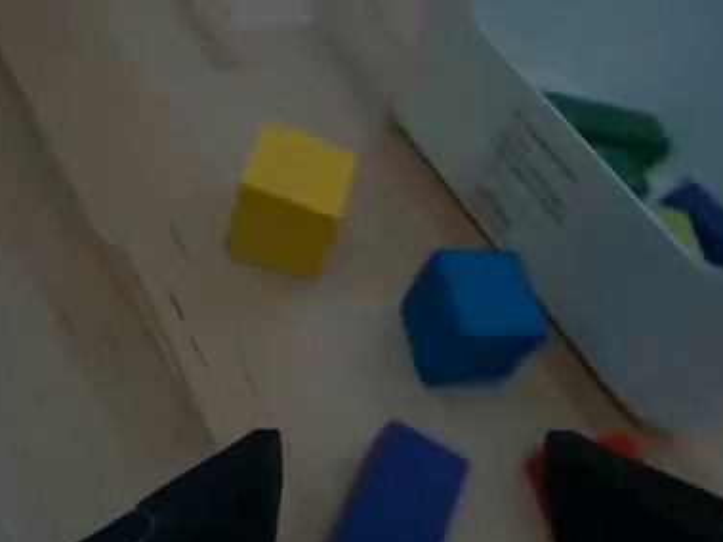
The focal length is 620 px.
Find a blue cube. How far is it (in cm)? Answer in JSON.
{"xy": [472, 315], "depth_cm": 16.9}
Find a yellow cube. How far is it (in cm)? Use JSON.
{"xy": [292, 197], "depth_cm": 17.1}
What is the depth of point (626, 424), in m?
0.205
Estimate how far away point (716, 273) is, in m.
0.161
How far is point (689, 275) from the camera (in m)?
0.167
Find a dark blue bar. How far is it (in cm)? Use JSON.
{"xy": [382, 535], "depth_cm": 14.2}
